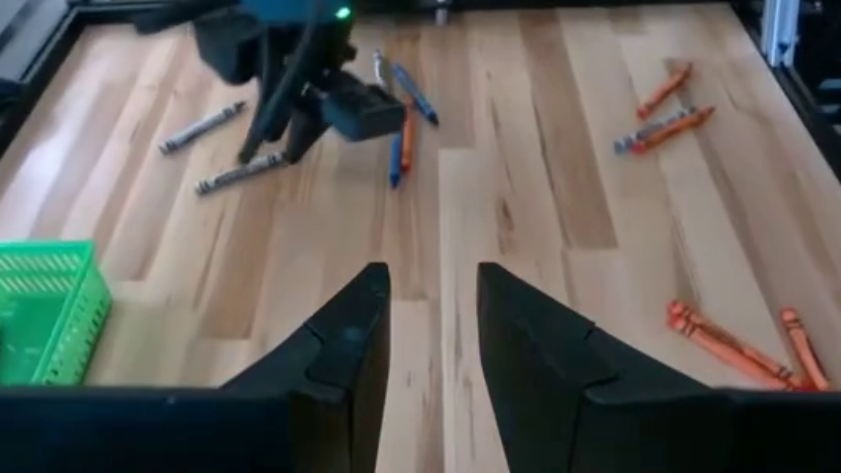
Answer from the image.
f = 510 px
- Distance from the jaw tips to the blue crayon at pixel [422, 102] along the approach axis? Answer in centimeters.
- 37.9 centimeters
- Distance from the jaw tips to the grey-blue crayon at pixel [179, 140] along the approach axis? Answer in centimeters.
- 35.8 centimeters
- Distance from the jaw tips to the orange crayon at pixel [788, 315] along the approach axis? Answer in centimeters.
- 19.0 centimeters
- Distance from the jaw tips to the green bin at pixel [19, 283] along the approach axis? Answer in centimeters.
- 23.0 centimeters
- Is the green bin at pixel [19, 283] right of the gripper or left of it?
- Left
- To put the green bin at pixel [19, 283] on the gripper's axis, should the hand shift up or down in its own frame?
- Down
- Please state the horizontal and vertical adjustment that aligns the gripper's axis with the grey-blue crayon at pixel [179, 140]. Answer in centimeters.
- 20.5 centimeters to the left; 5.1 centimeters down
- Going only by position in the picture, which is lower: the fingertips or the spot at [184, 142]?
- The fingertips
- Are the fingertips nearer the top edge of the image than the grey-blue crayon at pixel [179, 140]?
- No
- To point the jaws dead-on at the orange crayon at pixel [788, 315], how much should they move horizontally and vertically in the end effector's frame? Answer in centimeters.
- 25.0 centimeters to the right; 12.8 centimeters down
